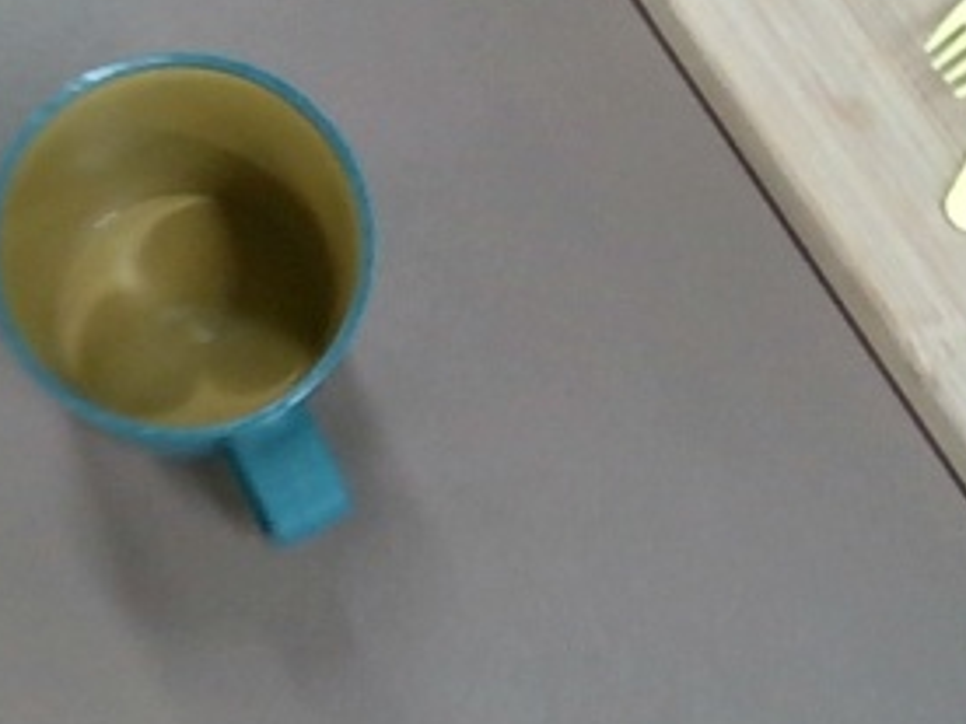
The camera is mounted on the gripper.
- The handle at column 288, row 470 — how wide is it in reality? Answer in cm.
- roughly 2.1 cm
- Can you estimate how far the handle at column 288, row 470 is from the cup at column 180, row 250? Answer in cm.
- roughly 10.2 cm
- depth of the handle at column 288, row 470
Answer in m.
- roughly 0.298 m
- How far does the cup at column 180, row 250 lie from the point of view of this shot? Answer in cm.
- roughly 38.1 cm
